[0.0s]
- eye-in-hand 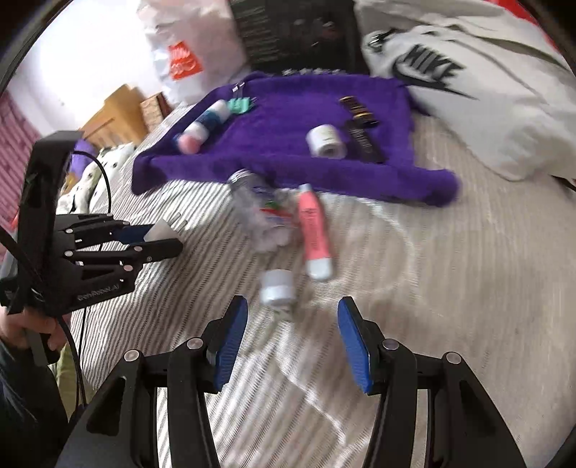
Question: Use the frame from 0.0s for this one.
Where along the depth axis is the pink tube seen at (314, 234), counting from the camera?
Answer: roughly 0.167 meters

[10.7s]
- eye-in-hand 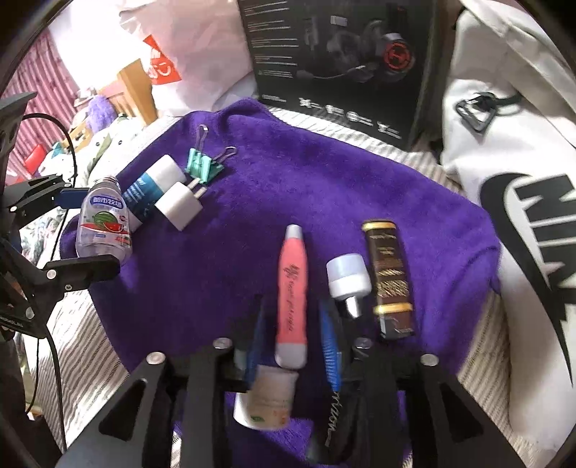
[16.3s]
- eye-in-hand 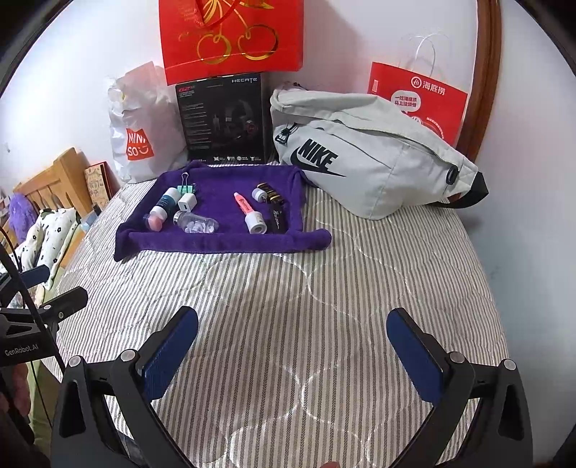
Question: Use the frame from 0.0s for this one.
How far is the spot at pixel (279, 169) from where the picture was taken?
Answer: roughly 0.188 meters

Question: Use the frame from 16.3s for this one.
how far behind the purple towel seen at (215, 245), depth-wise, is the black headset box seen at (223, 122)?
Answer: roughly 0.119 meters

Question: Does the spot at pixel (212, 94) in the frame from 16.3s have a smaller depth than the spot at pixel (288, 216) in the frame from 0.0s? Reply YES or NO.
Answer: NO

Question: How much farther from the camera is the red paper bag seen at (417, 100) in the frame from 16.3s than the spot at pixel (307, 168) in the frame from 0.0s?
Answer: 0.175 meters

